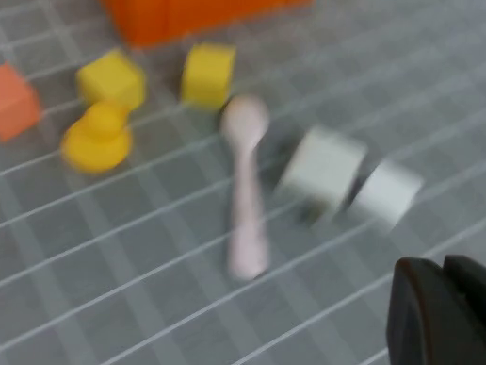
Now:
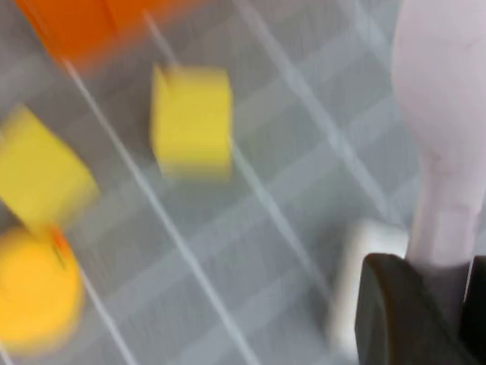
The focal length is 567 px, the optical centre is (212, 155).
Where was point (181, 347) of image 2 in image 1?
[185, 188]
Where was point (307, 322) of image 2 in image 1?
[269, 184]
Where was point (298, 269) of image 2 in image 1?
[266, 154]
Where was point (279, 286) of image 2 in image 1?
[252, 162]
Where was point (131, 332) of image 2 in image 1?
[153, 176]
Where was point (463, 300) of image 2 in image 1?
on the gripper
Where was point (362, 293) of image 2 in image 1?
on the gripper
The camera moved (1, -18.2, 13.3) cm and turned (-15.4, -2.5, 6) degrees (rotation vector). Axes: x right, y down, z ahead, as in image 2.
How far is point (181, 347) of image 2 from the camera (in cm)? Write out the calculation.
Same point in image 1: (185, 188)
Lens distortion: small
Corrected for the turn = (185, 188) rotated by (15.4, 2.5, -6) degrees = (205, 35)
Disparity in y = 35 - 347 = -312 px
Pixels from centre = 35 - 155 = -120 px
Depth = (focal length × move down - pixels from centre × move ahead) / disparity = (567 × (-18.2) - (-120) × 13.3) / (-312) = (-10319.4 - (-1596)) / (-312) = -8723.4 / (-312) = 28.0 cm
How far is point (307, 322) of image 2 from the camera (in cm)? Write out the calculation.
Same point in image 1: (269, 184)
Lens distortion: small
Corrected for the turn = (269, 184) rotated by (15.4, 2.5, -6) degrees = (291, 22)
Disparity in y = 22 - 322 = -300 px
Pixels from centre = 22 - 155 = -133 px
Depth = (focal length × move down - pixels from centre × move ahead) / disparity = (567 × (-18.2) - (-133) × 13.3) / (-300) = (-10319.4 - (-1768.9)) / (-300) = -8550.5 / (-300) = 28.5 cm
